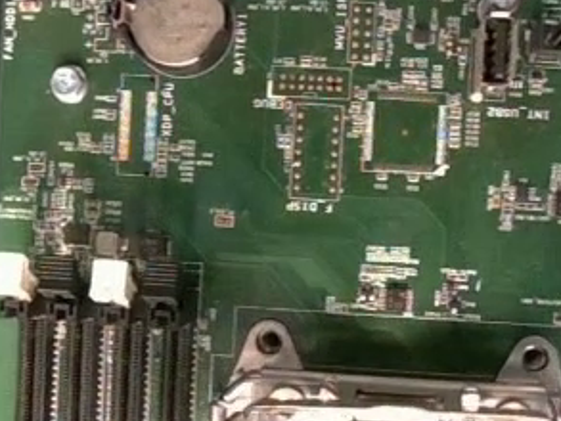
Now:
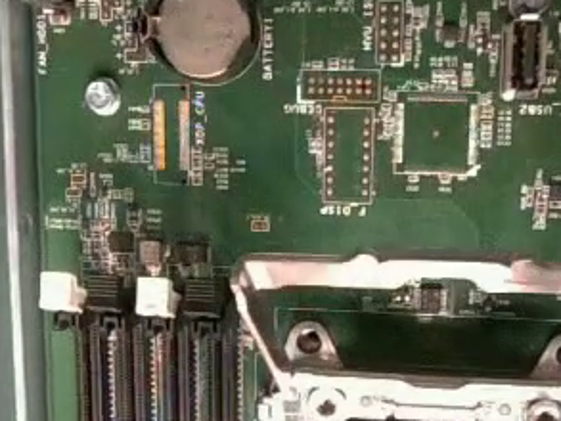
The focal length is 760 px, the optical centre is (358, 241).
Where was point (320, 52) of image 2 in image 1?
[292, 49]
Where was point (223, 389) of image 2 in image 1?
[175, 389]
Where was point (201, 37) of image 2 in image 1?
[175, 26]
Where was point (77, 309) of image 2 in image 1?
[26, 296]
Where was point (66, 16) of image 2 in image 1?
[36, 3]
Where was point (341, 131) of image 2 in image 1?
[311, 127]
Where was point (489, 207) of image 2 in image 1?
[456, 207]
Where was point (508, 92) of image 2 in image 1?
[476, 94]
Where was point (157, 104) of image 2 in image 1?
[125, 94]
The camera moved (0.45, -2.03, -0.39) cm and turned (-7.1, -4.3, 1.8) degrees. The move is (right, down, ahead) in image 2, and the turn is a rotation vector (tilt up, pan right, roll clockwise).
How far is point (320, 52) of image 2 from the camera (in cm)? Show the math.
In image 1: (292, 49)
Lens distortion: small
Corrected for the turn = (292, 49) rotated by (7.1, 4.3, -1.8) degrees = (340, -53)
Parallax in y = -53 - 52 = -105 px
Pixels from centre = -53 - 241 = -294 px
Depth = (focal length * move down - pixels from centre * move ahead) / parallax = (760 * (-2.03) - (-294) * (-0.39)) / (-105) = (-1542.8 - 114.66) / (-105) = -1657.46 / (-105) = 15.8 cm
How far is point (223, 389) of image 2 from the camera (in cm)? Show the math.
In image 1: (175, 389)
Lens distortion: small
Corrected for the turn = (175, 389) rotated by (7.1, 4.3, -1.8) degrees = (240, 296)
Parallax in y = 296 - 389 = -93 px
Pixels from centre = 296 - 241 = 55 px
Depth = (focal length * move down - pixels from centre * move ahead) / parallax = (760 * (-2.03) - 55 * (-0.39)) / (-93) = (-1542.8 - (-21.45)) / (-93) = -1521.35 / (-93) = 16.4 cm
